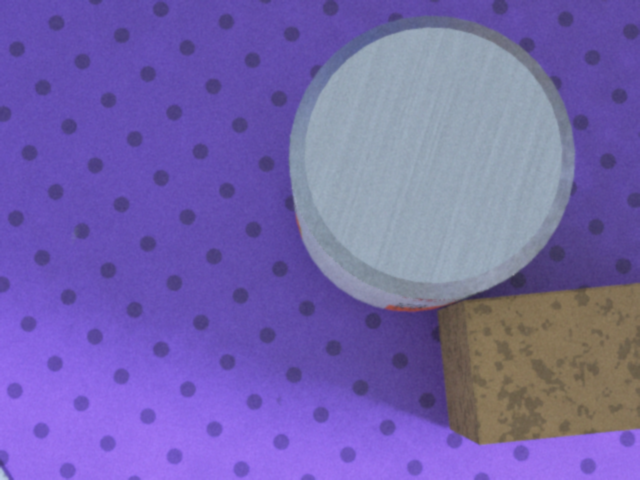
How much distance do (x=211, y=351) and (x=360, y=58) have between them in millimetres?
141

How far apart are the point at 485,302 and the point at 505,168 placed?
0.125 feet

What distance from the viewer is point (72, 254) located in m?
0.504

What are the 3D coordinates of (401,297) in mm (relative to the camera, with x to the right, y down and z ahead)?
(21, 15, 405)

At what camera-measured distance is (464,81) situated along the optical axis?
15.64 inches

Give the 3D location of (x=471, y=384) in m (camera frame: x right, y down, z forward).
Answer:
(0.041, 0.039, 0.414)

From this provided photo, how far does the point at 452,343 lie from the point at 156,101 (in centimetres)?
13.0

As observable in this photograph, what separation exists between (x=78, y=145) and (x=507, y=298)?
0.167 meters

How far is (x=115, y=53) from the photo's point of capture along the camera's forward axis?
50.9 cm

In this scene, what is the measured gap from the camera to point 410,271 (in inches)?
15.49

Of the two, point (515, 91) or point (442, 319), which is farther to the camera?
point (442, 319)

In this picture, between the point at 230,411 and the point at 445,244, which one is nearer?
the point at 445,244

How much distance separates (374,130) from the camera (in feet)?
1.300

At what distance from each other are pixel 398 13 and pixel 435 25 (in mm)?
113

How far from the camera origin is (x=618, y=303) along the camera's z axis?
411mm

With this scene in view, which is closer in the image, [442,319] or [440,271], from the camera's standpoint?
[440,271]

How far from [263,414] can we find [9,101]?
13.2cm

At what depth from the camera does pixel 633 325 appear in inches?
16.16

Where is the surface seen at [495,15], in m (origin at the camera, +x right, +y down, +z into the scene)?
(0.058, -0.074, 0.510)

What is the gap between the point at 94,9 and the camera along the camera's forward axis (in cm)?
51.0

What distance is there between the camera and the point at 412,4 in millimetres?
510
